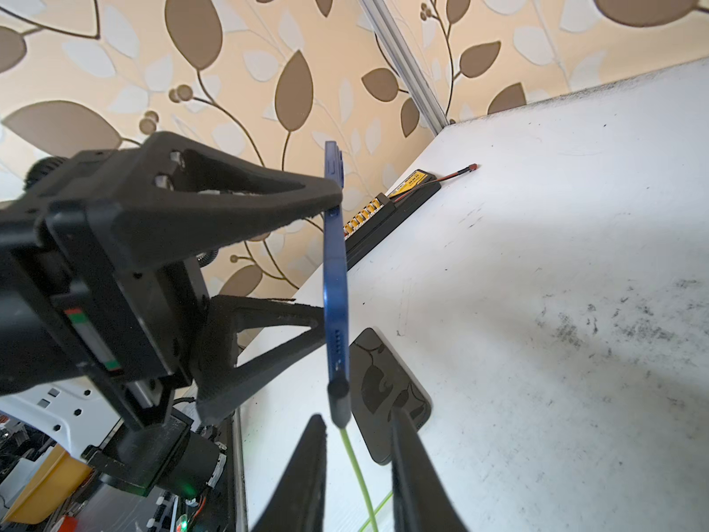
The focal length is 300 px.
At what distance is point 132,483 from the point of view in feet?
1.103

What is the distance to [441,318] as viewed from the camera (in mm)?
340

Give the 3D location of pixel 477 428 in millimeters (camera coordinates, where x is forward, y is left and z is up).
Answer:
(242, -99, -121)

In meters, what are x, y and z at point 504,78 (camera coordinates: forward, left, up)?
(0.569, -0.289, 0.337)

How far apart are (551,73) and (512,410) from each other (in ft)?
1.743

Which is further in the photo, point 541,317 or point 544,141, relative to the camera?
point 544,141

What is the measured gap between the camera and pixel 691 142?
28.4cm

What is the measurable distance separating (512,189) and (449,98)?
406 mm

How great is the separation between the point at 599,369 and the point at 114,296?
11.28 inches

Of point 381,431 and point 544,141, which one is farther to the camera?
point 544,141

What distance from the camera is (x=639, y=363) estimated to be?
0.666 ft

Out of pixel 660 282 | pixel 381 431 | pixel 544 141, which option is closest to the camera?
pixel 660 282

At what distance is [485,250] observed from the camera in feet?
1.202

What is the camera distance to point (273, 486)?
13.46 inches

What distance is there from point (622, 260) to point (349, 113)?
2.001ft

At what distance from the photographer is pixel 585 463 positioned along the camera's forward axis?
189mm

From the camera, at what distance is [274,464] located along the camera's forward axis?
362 millimetres
